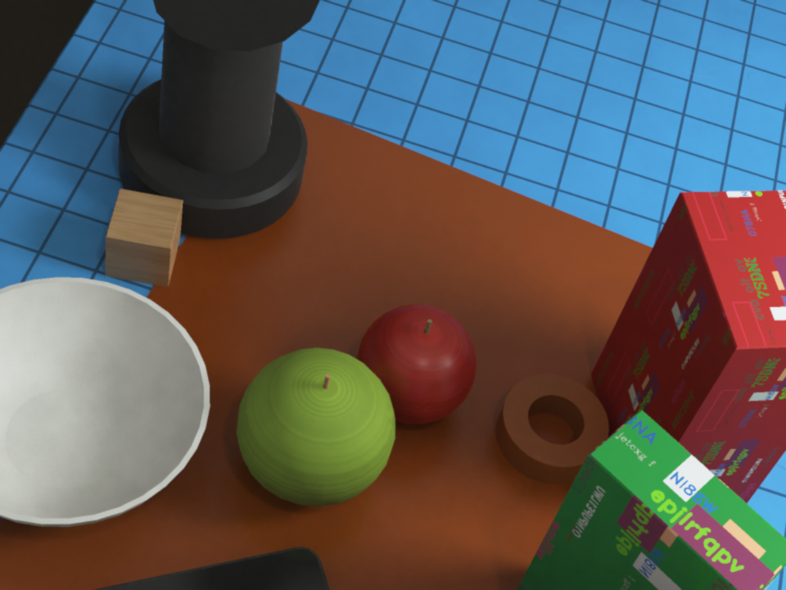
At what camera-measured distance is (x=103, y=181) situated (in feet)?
2.869

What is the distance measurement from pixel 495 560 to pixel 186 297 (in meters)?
0.231

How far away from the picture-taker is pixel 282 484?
0.724 m

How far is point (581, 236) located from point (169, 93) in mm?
273

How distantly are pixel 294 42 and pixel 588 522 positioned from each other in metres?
0.449

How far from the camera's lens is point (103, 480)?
74.9 cm

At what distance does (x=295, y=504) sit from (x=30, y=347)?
165 millimetres

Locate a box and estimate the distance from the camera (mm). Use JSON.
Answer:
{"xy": [708, 336], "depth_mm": 691}

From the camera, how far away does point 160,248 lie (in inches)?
31.77

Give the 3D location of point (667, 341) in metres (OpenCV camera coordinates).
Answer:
(0.140, 0.023, 0.738)

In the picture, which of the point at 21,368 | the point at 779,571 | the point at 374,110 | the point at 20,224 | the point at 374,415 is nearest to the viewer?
the point at 779,571

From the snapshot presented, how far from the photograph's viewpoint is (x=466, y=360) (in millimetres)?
775

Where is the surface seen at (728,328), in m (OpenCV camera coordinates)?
(0.155, 0.015, 0.671)

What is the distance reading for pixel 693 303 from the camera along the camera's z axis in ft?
2.317

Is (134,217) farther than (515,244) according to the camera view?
No

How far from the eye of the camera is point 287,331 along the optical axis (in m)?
0.830

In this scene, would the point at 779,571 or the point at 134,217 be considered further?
the point at 134,217

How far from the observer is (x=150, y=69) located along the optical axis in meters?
0.936
